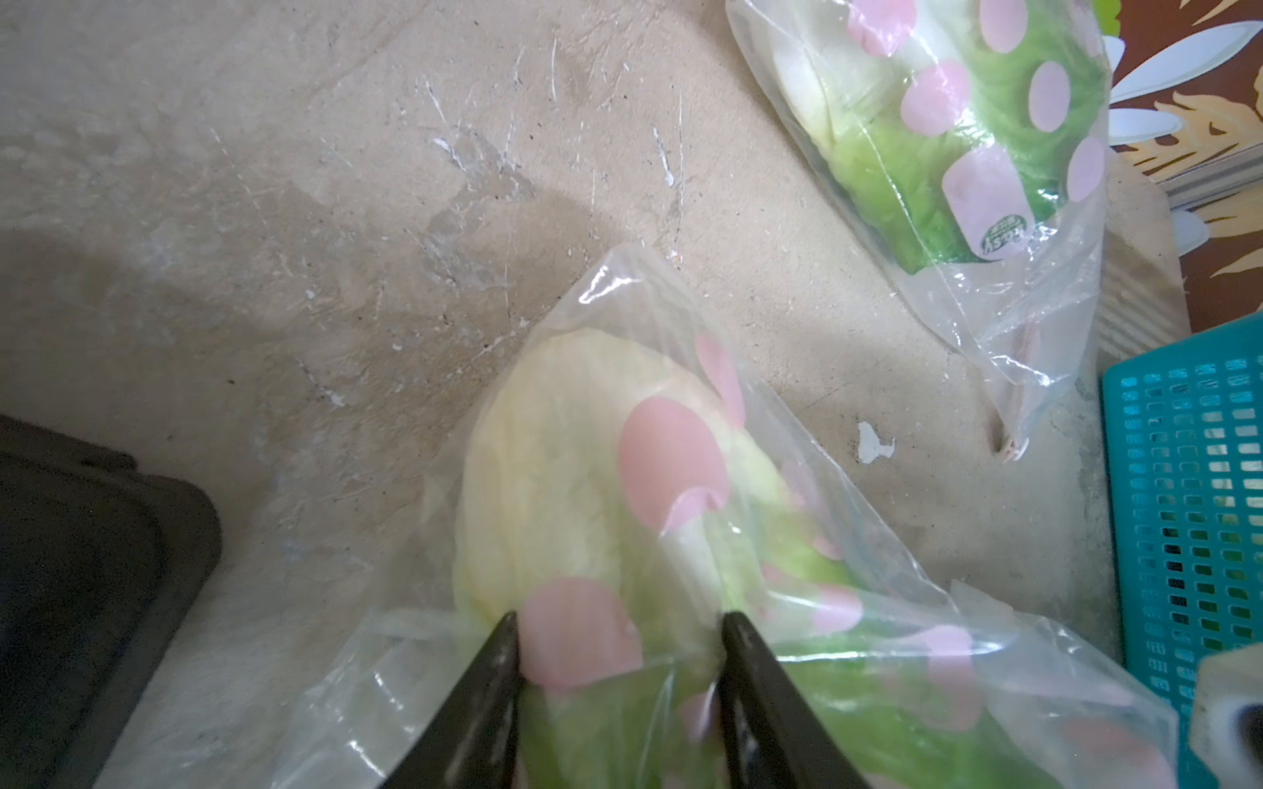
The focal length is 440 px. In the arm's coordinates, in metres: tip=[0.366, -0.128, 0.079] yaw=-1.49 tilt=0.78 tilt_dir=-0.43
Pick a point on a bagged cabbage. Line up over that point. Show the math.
Bagged cabbage: at (941, 102)
Where the gripper would land: (629, 640)
Error right in the picture ≈ 0.141 m
Error up in the picture ≈ 0.174 m
Picture right, in the arm's axes = (cos(yaw), sin(yaw)) = (cos(-1.49), sin(-1.49)) = (0.081, -0.997)
Picture up, in the arm's axes = (-sin(yaw), cos(yaw)) = (0.997, 0.081)
Move = error right · picture right + error up · picture up = 0.141 · (0.081, -0.997) + 0.174 · (0.997, 0.081) = (0.185, -0.126) m
New position = tip + move = (0.366, -0.128) + (0.185, -0.126) = (0.551, -0.254) m
Length of the move = √(0.185² + (-0.126)²) = 0.224 m
Lined up to begin with (within 0.02 m)? 0.224 ≥ 0.02, so no
